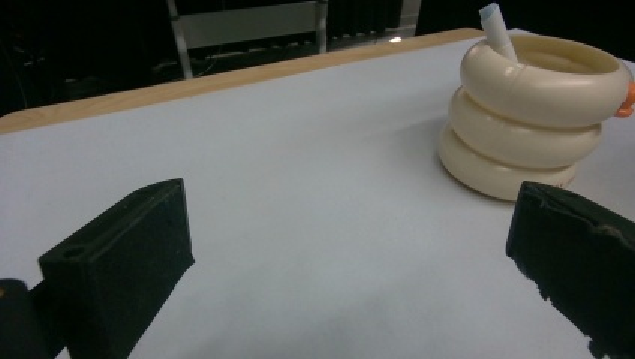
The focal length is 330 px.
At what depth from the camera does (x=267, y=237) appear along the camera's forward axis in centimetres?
21.9

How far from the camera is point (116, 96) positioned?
0.411 meters

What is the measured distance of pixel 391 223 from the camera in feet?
0.755

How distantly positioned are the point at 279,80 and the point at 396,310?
31.8cm

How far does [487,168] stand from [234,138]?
216 millimetres

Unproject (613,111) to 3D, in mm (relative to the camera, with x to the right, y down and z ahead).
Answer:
(177, -41, 193)

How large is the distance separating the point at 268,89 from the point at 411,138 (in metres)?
0.181

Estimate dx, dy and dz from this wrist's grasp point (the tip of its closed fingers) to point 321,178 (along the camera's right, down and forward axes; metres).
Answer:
(-0.007, -0.009, 0.152)

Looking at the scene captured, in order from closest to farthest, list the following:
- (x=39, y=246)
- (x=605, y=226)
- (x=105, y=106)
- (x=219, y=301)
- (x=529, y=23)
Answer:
(x=605, y=226)
(x=219, y=301)
(x=39, y=246)
(x=105, y=106)
(x=529, y=23)

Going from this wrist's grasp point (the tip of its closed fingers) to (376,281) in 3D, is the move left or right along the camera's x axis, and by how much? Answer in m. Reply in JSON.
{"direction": "right", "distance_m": 0.026}

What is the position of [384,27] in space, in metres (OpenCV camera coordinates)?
(0.527, -1.214, 2.572)

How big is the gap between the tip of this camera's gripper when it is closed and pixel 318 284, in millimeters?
96

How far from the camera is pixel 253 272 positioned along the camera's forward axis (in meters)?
0.197

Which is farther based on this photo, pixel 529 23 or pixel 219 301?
pixel 529 23

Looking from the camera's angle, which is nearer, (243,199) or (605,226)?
(605,226)

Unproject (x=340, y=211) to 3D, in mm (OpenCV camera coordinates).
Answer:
(17, 23, 237)

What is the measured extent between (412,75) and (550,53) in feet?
0.631

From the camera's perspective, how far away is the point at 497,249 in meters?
0.215

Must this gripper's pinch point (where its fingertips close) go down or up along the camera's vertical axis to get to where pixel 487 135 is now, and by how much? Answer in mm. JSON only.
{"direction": "up", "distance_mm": 39}

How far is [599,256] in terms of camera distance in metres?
0.062

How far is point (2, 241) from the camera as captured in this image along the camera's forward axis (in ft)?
0.690

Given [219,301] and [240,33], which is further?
[240,33]

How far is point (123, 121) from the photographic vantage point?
0.326 meters

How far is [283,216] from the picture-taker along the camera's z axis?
23.3cm

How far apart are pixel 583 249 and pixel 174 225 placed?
3.48 inches

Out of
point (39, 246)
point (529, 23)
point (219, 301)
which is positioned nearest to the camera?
point (219, 301)

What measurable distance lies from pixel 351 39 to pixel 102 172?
95.56 inches
